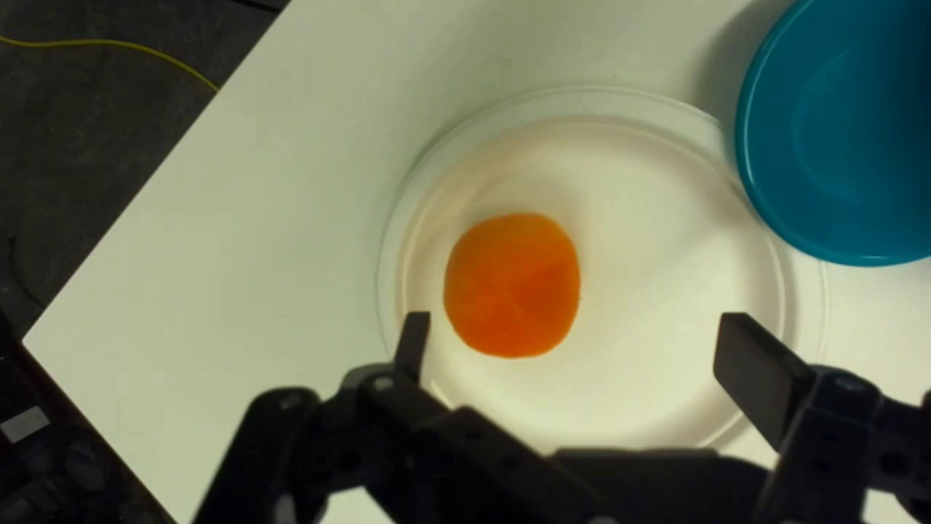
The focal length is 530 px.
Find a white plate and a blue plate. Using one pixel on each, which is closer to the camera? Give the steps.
White plate: pixel (599, 157), depth ≈ 21.0 cm
Blue plate: pixel (835, 95), depth ≈ 17.7 cm
Comparison: 17.7 < 21.0
Answer: blue plate
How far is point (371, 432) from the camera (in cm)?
11.1
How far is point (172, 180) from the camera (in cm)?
27.6
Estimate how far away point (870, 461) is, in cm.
8.6
